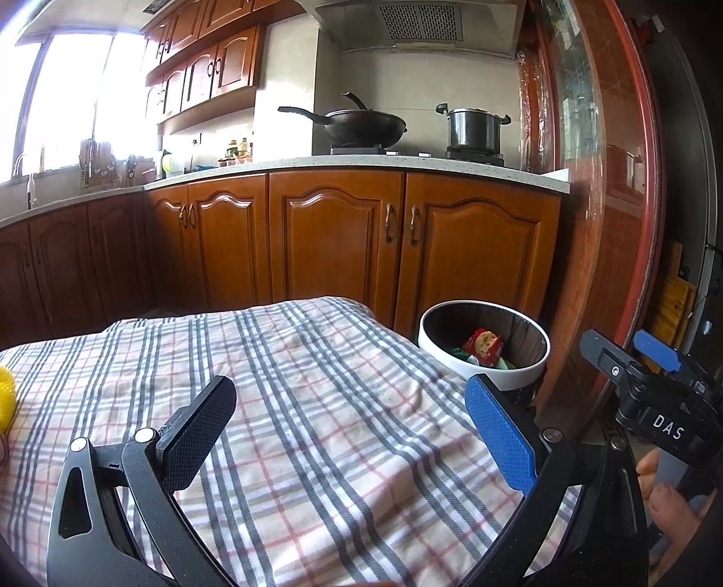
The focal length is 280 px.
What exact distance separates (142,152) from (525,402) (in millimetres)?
2303

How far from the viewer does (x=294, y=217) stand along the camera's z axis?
87.0 centimetres

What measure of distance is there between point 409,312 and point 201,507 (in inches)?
30.27

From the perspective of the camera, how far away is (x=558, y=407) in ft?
1.83

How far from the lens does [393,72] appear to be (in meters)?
1.04

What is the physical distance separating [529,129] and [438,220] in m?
0.75

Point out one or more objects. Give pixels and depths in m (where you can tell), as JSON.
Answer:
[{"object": "range hood", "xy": [420, 22]}, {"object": "bright window", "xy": [68, 94]}, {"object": "plaid cloth", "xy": [289, 406], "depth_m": 0.259}, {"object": "steel pot", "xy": [475, 128], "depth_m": 0.754}, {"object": "black wok", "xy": [361, 126], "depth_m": 0.859}]

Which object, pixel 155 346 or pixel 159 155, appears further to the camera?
pixel 159 155

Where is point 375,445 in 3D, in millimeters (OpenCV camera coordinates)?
(23, 128, 216)

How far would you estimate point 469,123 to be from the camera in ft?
2.48

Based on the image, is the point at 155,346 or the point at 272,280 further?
the point at 272,280

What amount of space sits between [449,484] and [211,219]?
44.82 inches

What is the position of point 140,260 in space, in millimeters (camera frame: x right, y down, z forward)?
(-1132, -198, 1204)

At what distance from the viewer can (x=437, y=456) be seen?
0.635ft

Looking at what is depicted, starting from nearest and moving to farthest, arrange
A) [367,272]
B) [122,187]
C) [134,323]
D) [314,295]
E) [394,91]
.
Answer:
[134,323]
[367,272]
[314,295]
[394,91]
[122,187]

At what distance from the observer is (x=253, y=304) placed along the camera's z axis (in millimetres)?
1064

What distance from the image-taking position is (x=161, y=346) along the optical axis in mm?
330

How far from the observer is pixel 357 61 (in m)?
1.06
